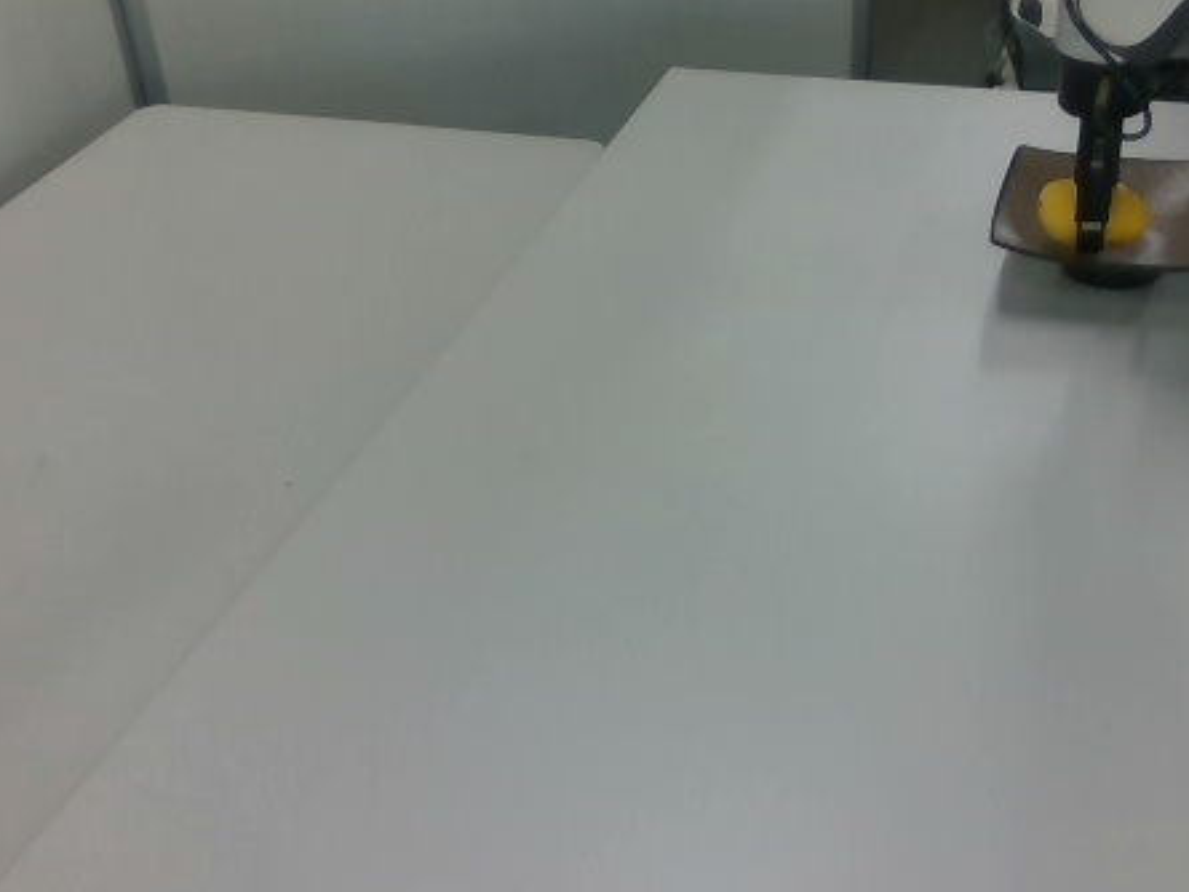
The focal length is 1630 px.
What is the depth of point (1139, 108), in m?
1.328
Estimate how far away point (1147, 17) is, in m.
1.134
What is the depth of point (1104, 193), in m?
1.342
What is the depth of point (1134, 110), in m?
1.326
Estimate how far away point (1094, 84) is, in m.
1.312
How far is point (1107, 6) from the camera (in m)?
1.148
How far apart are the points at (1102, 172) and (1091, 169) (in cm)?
0.9
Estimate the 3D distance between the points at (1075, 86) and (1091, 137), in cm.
4.5
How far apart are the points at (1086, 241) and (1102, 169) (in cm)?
8.8
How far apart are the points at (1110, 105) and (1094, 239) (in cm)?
12.3
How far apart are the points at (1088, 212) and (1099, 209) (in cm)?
0.9
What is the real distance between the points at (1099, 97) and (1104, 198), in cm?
8.3
